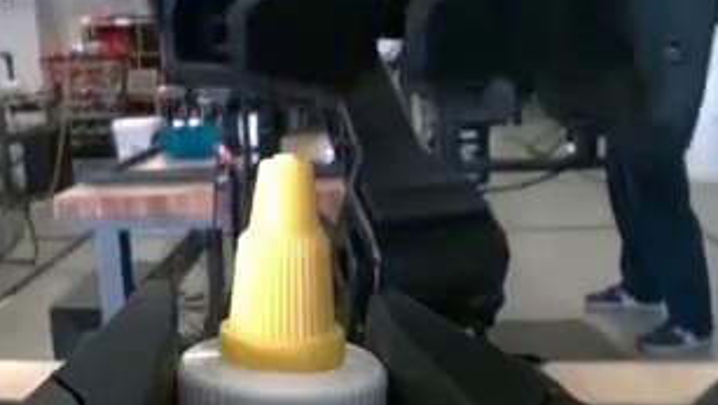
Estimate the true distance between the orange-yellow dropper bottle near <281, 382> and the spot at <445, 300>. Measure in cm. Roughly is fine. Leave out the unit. 31
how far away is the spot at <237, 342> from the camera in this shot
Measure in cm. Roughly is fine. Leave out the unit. 9
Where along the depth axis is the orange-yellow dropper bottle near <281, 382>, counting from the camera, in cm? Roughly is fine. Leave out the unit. 8
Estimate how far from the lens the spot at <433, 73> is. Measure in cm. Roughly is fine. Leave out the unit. 12
